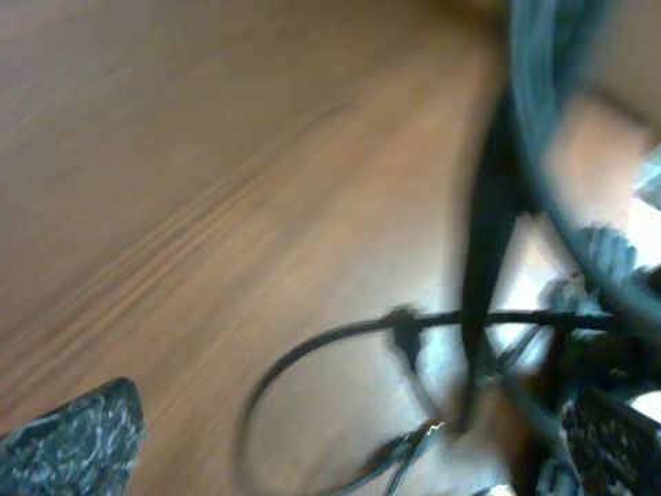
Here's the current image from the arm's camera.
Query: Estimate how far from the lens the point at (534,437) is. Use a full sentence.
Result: Measured from the camera, the point at (534,437) is 36.4 centimetres away.
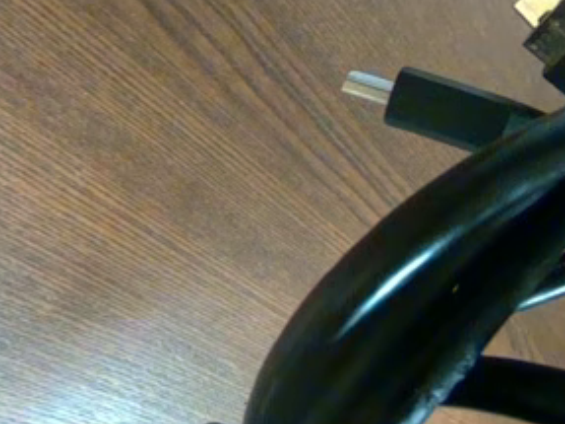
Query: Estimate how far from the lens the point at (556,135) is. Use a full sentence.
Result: Measured from the camera, the point at (556,135) is 7.9 centimetres away.
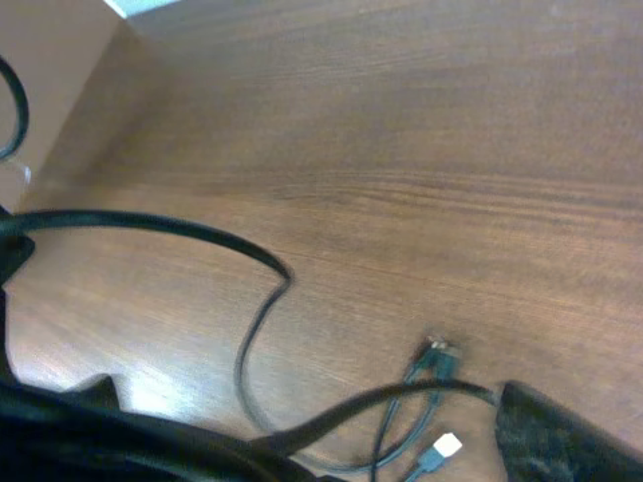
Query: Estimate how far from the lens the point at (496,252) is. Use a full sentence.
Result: Measured from the camera, the point at (496,252) is 35.9 centimetres away.
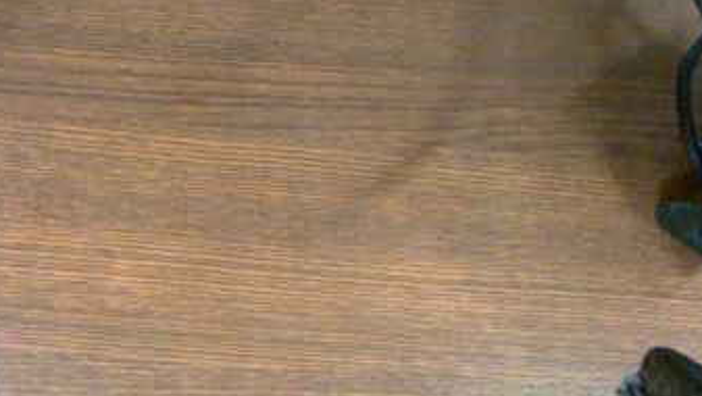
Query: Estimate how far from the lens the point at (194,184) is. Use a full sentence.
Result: Measured from the camera, the point at (194,184) is 29.5 centimetres away.
